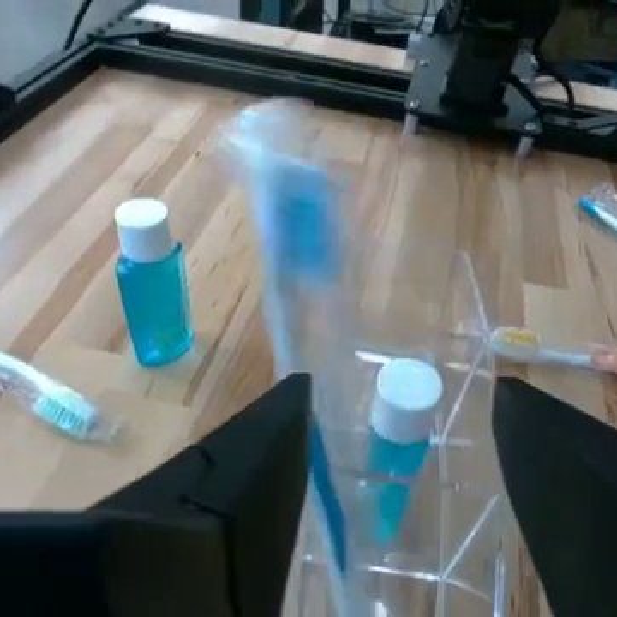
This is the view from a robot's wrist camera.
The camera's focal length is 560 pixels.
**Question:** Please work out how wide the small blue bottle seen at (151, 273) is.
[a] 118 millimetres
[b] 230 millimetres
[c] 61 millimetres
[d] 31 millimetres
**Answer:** d

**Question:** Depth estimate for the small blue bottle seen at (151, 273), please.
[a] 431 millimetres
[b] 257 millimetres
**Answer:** b

